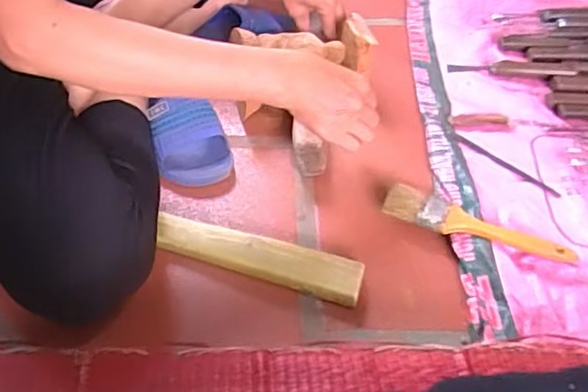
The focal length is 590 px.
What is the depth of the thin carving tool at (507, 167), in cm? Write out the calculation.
Edges: (452, 134), (560, 196)
Physical size parallel to the image plane ~ 14.0 cm
Size in pixels = sqrt((560 - 452)**2 + (196 - 134)**2) = 125 px
Depth = focal length * physical size / size in pixels = 590 * 14.0 / 125 = 66.1 cm
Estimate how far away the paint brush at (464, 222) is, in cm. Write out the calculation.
Edges: (386, 191), (572, 264)
Physical size parallel to the image plane ~ 20.2 cm
Size in pixels = sqrt((572 - 386)**2 + (264 - 191)**2) = 200 px
Depth = focal length * physical size / size in pixels = 590 * 20.2 / 200 = 59.6 cm
